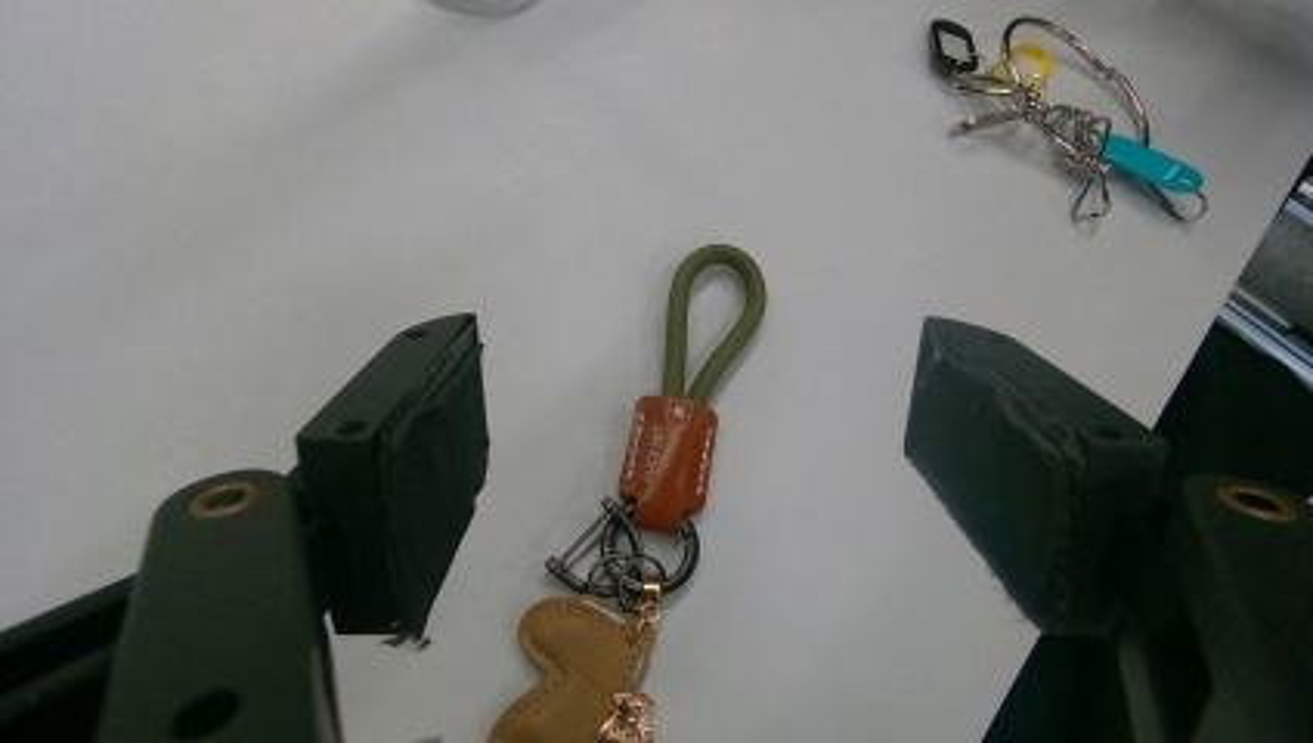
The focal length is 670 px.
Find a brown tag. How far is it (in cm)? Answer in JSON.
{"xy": [673, 428], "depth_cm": 19.8}
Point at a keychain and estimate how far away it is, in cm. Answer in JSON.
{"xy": [586, 633], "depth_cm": 17.4}
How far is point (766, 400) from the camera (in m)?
0.222
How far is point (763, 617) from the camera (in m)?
0.190
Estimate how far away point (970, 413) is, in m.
0.089
